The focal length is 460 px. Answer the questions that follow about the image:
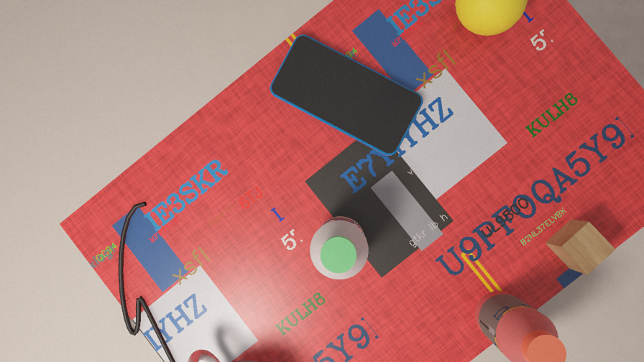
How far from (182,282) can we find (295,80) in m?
0.248

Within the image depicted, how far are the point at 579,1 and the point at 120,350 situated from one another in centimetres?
118.2

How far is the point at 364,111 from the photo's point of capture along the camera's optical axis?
1.571 feet

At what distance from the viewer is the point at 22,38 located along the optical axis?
1.678ft

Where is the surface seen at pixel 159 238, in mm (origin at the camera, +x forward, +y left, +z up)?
(496, 176, -63)

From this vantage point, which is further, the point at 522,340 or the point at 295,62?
the point at 295,62

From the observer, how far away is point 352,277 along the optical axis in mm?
484

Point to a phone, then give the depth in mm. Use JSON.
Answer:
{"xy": [346, 95], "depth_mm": 480}

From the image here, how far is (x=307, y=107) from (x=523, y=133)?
0.743 ft

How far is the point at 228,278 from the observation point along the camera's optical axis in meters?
0.491

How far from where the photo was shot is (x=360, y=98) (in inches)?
18.87

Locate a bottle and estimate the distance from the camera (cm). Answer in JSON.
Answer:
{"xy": [518, 329], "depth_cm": 38.3}

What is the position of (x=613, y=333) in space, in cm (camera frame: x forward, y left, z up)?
(46.8, -29.8, -15.6)

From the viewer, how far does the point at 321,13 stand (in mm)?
492

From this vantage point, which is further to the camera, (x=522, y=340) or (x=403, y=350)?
(x=403, y=350)

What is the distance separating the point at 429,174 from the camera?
1.580 ft

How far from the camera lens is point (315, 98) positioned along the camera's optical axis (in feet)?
1.581

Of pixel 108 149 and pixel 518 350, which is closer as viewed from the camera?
pixel 518 350

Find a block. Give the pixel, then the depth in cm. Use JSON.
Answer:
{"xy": [580, 246], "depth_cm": 43.6}

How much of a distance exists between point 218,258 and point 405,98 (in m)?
0.261
